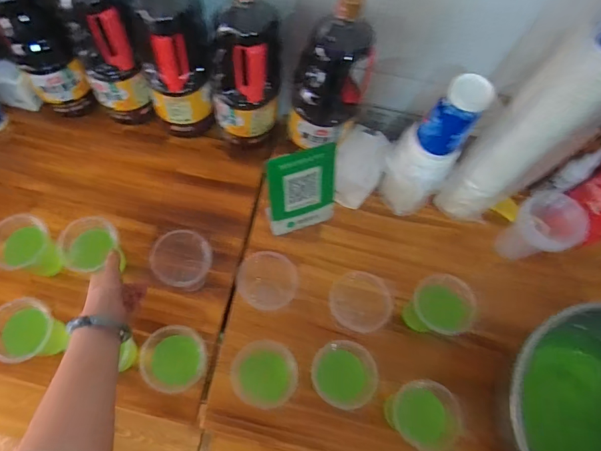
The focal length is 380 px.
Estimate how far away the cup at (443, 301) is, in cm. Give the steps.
Endpoints: (402, 311), (475, 311)
Physical size ≈ 11.0 cm
Size in pixels = 475 - 402 = 73 px
Distance from the camera = focal length × physical size / size in pixels = 380 × 11.0 / 73 = 57.3 cm
